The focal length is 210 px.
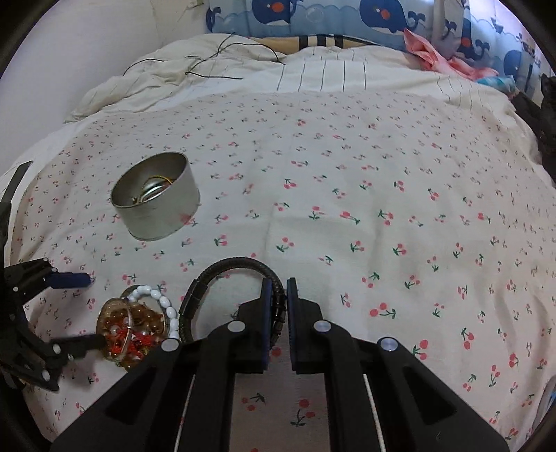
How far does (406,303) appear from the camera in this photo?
0.13m

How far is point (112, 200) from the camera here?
0.564 feet

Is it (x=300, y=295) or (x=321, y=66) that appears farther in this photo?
(x=321, y=66)

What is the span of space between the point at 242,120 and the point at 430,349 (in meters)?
0.40

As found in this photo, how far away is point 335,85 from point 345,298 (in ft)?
1.69

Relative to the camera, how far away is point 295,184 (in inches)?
8.17

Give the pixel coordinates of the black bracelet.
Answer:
[222, 275]

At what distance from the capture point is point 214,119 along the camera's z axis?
0.35 meters

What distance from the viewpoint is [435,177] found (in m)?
0.19

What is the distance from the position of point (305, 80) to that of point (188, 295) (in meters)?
0.55

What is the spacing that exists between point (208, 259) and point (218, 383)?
0.13m

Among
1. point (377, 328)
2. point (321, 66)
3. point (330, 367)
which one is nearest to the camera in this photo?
point (330, 367)

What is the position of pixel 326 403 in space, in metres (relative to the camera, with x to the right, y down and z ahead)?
(0.028, 0.100, 0.094)

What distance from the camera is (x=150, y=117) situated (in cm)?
46.2

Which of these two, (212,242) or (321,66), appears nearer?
(212,242)

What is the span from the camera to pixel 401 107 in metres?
0.31

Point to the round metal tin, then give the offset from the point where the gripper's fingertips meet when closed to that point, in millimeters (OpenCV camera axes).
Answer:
[156,198], offset (-112, -68, 40)

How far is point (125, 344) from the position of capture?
12.2 cm

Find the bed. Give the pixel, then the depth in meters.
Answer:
(348,174), 0.211 meters

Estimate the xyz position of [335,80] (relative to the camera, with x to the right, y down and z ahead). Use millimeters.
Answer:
(144, -389, 429)
